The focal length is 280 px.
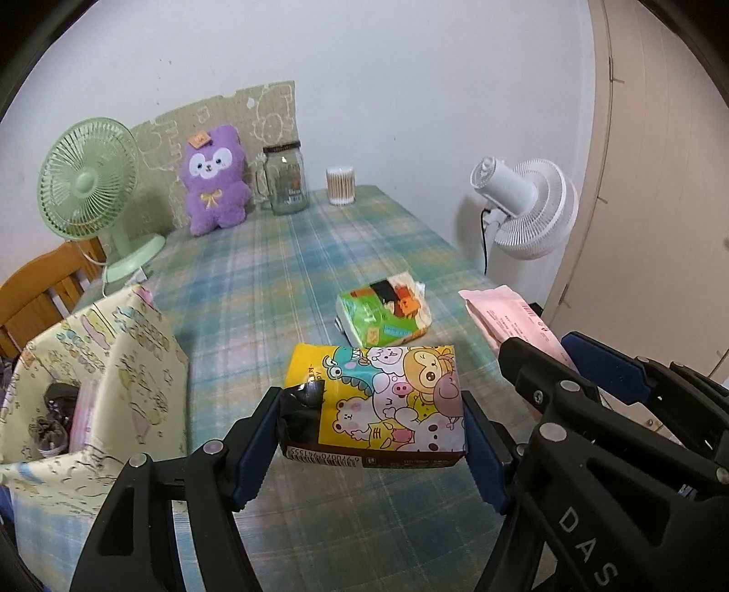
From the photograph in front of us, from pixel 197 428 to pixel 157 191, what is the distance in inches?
22.63

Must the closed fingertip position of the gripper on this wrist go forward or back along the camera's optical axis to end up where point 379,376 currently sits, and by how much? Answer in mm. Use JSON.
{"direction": "back", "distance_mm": 22}

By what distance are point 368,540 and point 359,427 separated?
0.10 metres

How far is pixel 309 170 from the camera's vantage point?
565 millimetres

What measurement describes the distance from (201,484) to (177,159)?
2.156ft

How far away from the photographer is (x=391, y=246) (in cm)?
38.5

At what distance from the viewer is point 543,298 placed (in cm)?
119.0

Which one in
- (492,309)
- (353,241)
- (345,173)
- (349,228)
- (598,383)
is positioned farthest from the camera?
(345,173)

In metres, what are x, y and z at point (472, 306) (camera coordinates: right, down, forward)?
(0.056, -0.006, 0.141)

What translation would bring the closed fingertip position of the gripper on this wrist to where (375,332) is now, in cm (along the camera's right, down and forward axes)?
(0.7, -2.3, 9.4)

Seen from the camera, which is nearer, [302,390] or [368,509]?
[302,390]

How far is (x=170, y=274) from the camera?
1.212ft

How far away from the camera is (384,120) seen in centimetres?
53.5

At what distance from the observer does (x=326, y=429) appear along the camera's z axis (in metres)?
0.10

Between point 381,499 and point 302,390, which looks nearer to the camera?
point 302,390

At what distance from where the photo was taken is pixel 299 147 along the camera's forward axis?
43.8cm

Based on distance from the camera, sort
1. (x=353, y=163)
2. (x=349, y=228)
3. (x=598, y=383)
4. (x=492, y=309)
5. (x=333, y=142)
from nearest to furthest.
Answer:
1. (x=598, y=383)
2. (x=492, y=309)
3. (x=349, y=228)
4. (x=333, y=142)
5. (x=353, y=163)

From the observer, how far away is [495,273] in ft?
3.33

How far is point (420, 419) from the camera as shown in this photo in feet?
0.33

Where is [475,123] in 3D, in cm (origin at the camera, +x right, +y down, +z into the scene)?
(29.5, -53.1, 58.5)

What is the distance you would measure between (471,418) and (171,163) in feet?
2.26

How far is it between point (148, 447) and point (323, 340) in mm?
176

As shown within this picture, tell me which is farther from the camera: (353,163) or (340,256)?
(353,163)

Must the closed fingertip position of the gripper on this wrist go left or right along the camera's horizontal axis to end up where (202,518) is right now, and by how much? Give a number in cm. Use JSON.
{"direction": "left", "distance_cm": 3.8}

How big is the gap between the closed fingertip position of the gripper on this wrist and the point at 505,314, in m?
0.08

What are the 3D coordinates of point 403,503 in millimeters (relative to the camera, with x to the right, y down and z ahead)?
(23, 116, 147)

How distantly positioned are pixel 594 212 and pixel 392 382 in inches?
46.43
